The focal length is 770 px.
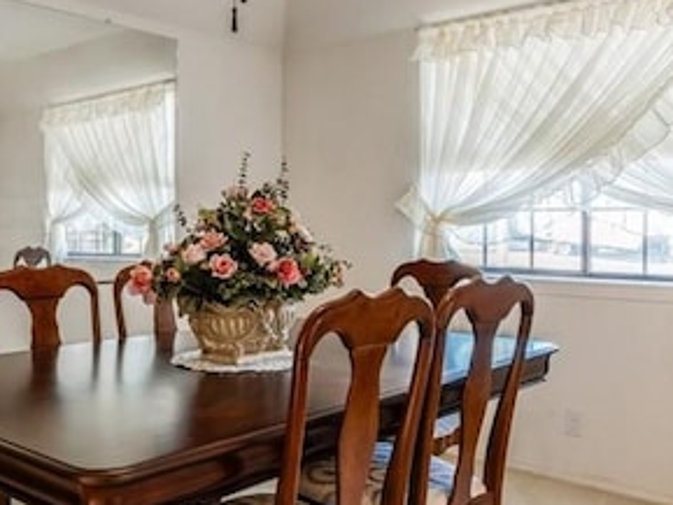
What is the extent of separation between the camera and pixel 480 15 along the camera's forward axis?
12.6 feet

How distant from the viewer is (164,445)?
1409 millimetres

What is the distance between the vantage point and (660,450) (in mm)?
3414

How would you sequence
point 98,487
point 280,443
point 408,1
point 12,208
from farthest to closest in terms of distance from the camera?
point 408,1 > point 12,208 > point 280,443 > point 98,487

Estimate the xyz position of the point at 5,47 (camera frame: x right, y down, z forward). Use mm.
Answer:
(-1498, -928, 3306)

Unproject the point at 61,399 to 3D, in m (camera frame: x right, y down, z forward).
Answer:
(-0.64, 0.34, 1.74)

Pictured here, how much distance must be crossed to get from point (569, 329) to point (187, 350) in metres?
1.97

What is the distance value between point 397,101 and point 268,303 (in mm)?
2330

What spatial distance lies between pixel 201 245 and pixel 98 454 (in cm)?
81

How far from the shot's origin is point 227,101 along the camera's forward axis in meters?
4.32

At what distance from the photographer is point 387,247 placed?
13.9ft

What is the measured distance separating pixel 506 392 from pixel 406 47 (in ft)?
8.10

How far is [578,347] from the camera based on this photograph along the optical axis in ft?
11.9

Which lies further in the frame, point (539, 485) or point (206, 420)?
point (539, 485)

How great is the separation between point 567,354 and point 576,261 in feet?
1.45

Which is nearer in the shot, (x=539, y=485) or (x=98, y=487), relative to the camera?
(x=98, y=487)

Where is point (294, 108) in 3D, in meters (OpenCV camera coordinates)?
(-0.27, -0.88, 4.64)

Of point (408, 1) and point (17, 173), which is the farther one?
point (408, 1)

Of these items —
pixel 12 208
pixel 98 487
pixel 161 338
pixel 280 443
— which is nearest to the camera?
pixel 98 487

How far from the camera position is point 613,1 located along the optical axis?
343cm

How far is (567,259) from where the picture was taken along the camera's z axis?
149 inches

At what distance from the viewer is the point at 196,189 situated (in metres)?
4.17

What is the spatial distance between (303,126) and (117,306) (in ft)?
7.25
